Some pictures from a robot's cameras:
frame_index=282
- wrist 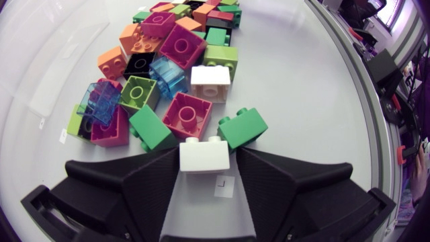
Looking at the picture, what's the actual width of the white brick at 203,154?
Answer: 2.0 cm
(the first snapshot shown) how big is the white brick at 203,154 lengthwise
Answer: 3.2 cm
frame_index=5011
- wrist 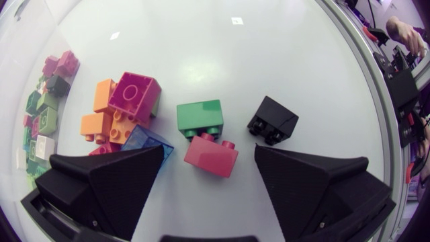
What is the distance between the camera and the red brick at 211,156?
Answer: 9.4 cm
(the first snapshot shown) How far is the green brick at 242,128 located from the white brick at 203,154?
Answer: 3.2 cm
